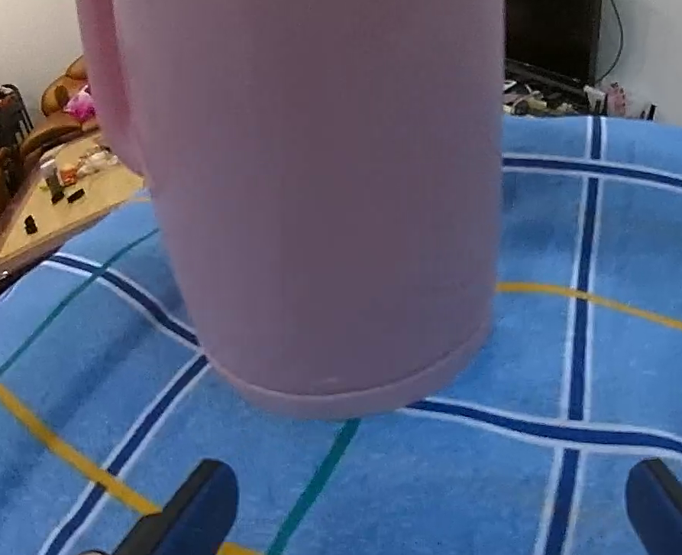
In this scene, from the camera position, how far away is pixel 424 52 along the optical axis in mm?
108

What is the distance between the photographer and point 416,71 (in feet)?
0.362

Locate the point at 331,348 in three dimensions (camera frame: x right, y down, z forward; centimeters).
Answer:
(-0.3, 2.3, 15.1)

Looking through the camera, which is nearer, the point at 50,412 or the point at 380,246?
the point at 380,246

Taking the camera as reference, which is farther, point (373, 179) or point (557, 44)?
point (557, 44)

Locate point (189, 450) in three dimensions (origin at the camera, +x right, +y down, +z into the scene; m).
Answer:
(-0.059, 0.062, 0.161)

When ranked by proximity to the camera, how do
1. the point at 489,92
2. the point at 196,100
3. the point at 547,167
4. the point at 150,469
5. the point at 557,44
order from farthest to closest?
the point at 557,44 > the point at 547,167 > the point at 150,469 > the point at 489,92 > the point at 196,100

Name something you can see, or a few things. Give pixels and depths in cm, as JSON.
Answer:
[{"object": "lilac jug", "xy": [306, 114], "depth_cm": 11.0}]

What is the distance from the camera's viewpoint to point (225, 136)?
116 mm

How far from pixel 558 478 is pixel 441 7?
0.473 feet

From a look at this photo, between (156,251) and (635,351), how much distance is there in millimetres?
232

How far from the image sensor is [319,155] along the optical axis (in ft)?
0.384

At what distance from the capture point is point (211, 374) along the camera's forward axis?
0.192m

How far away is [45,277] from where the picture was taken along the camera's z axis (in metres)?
0.222

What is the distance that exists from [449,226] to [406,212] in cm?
1.8

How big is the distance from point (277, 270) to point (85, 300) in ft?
0.425

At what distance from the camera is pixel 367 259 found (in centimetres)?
13.5

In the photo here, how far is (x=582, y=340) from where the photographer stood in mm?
173
